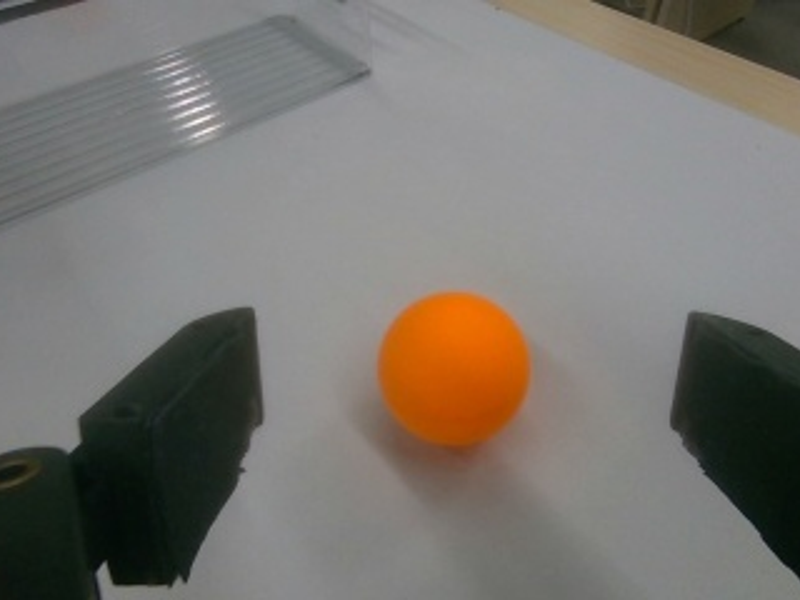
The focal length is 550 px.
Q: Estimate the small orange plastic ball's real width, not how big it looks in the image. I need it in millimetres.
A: The physical width of the small orange plastic ball comes out to 38 mm.
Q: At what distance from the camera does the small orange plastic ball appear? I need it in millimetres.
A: The camera depth at the small orange plastic ball is 133 mm.
